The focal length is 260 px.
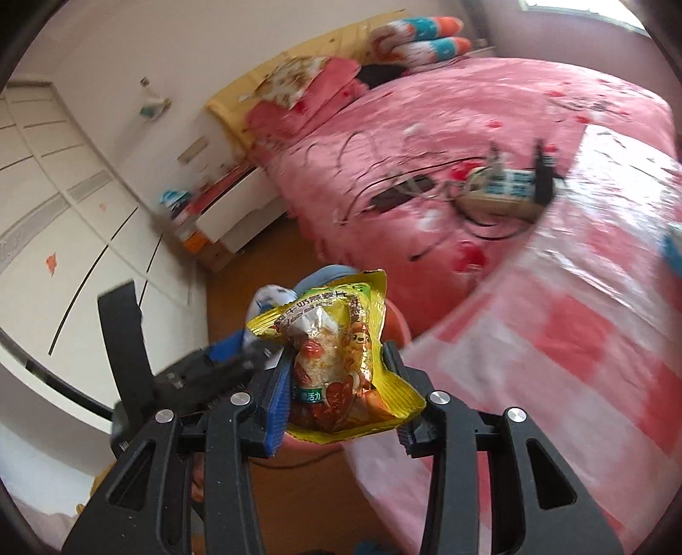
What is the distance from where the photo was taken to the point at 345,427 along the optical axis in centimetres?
8.2

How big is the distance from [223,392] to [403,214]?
410 mm

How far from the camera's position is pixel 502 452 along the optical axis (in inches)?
2.10

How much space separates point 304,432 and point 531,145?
646 mm

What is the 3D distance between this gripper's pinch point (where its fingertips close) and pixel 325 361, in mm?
37

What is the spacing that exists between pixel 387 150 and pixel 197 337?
1306 millimetres

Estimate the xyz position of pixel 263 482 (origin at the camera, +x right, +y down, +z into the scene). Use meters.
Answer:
(-0.299, 0.745, 0.740)

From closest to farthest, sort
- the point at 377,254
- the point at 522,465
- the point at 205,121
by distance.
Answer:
1. the point at 522,465
2. the point at 377,254
3. the point at 205,121

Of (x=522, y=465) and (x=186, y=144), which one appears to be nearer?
(x=522, y=465)

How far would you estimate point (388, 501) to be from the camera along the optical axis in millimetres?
128

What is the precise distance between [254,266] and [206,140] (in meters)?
1.013

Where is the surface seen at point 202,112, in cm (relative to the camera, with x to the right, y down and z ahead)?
(-99.6, -119.9, 136.3)

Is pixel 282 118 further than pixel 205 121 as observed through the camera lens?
No

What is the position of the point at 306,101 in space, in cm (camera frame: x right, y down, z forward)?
(-20.0, -96.2, 115.2)

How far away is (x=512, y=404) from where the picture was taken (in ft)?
0.434

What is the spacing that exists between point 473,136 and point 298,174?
0.621 meters

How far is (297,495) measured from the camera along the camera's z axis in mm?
666

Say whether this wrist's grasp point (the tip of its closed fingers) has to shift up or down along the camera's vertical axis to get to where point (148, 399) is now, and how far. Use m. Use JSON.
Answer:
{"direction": "down", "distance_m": 0.033}

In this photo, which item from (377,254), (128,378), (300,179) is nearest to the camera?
(128,378)

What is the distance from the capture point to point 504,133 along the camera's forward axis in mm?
483

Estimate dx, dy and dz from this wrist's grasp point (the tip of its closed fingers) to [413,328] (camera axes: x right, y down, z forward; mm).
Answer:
(100, 31, 243)

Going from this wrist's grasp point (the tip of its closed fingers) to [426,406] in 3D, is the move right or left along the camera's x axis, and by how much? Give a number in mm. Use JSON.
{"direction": "right", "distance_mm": 25}

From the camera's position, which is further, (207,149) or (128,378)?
(207,149)

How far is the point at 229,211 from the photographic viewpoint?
1.397 meters

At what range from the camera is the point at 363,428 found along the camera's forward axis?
0.079m

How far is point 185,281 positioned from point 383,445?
1.718m

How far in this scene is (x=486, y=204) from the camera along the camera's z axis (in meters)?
0.358
